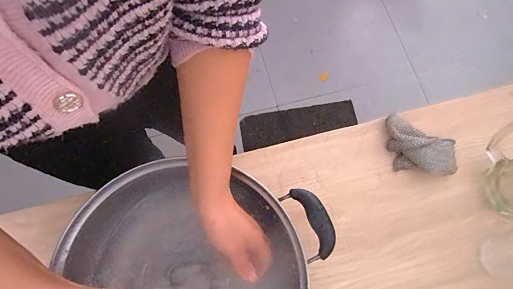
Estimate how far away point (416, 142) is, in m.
0.415
